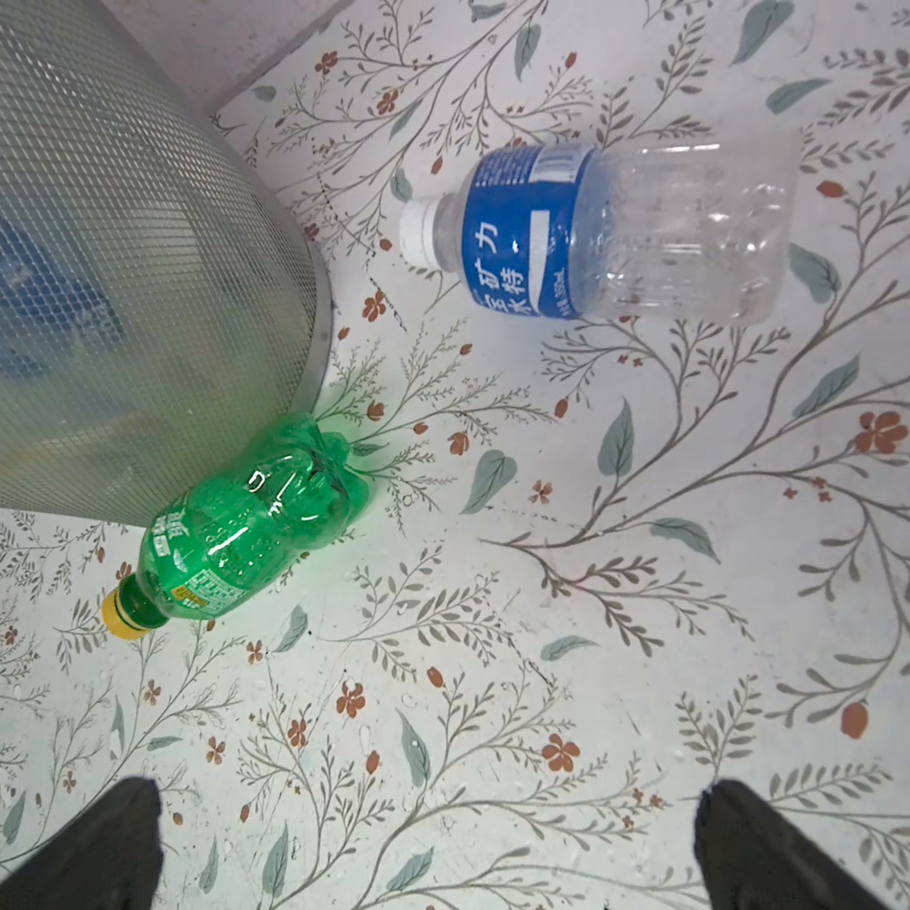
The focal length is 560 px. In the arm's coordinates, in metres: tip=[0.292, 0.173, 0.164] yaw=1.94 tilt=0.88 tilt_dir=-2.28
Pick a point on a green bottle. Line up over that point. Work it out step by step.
Green bottle: pixel (243, 523)
Spot straight below the gripper: (624, 734)
Error right in the picture ≈ -0.152 m
Error up in the picture ≈ 0.083 m
Picture right, in the arm's axes = (cos(yaw), sin(yaw)) = (cos(1.94), sin(1.94)) = (-0.361, 0.933)
Picture up, in the arm's axes = (-sin(yaw), cos(yaw)) = (-0.933, -0.361)
Move = error right · picture right + error up · picture up = -0.152 · (-0.361, 0.933) + 0.083 · (-0.933, -0.361) = (-0.023, -0.172) m
Target = tip + move = (0.292, 0.173) + (-0.023, -0.172) = (0.269, 0.001) m
Length of the move = √((-0.023)² + (-0.172)²) = 0.174 m
Lined up already (within 0.02 m)? 0.174 ≥ 0.02, so no
